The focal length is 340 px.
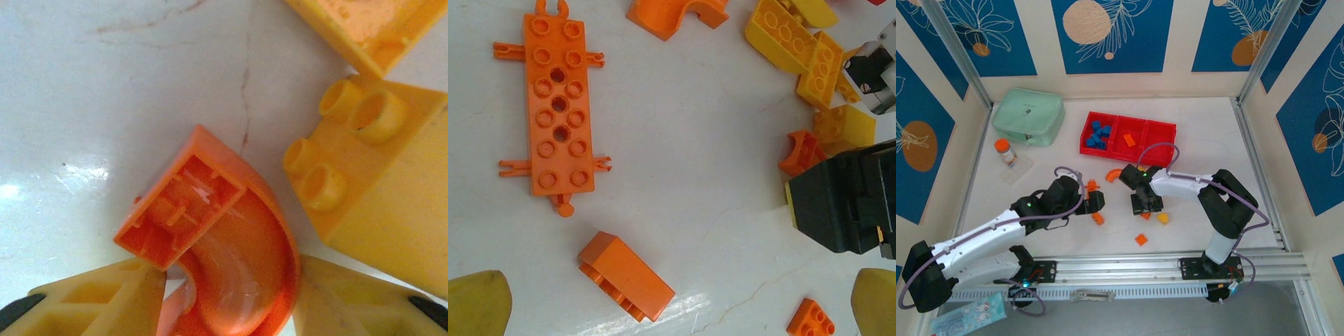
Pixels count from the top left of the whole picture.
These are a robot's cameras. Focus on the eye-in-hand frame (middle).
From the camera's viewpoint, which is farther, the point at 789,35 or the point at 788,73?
the point at 788,73

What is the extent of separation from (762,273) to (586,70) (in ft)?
0.62

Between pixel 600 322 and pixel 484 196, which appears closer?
pixel 484 196

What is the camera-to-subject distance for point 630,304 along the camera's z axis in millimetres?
191

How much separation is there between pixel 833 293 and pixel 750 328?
0.09 meters

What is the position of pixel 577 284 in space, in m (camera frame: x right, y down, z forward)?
(-0.053, 0.066, 0.196)

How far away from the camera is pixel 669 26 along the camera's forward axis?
0.23 metres

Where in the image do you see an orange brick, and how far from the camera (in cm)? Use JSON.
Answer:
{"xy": [626, 276], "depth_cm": 17.8}

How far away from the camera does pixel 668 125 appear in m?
0.23

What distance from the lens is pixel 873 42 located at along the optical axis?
197 millimetres

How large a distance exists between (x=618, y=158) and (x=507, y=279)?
0.09m

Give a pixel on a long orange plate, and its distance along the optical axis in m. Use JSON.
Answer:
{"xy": [556, 108], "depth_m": 0.186}

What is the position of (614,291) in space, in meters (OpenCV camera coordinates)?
(-0.030, 0.065, 0.182)

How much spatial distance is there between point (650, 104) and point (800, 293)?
7.51 inches

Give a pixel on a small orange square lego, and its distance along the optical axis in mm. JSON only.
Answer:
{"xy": [810, 327], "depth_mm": 264}

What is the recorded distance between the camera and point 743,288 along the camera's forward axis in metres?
0.25

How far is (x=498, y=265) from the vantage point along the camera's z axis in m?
0.18

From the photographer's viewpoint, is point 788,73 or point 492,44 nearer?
point 492,44

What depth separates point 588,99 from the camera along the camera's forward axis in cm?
20.7

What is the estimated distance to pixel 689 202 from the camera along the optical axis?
0.23 m
